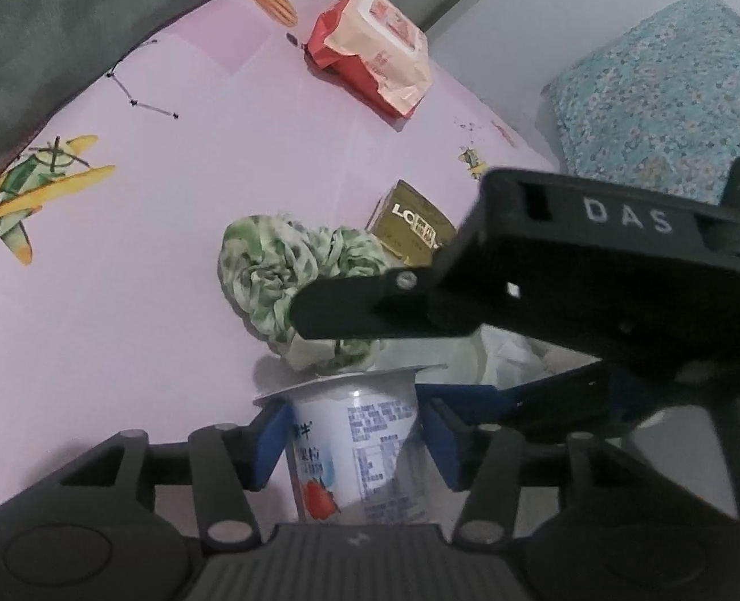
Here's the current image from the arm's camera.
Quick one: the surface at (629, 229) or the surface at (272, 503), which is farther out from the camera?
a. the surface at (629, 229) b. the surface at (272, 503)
b
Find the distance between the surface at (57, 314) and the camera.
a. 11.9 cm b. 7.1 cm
a
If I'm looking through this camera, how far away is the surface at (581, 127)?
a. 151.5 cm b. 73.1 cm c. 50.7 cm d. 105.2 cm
a
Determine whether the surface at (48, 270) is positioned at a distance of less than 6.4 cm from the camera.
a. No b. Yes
a
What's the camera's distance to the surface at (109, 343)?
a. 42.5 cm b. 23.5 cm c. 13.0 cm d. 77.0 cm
c
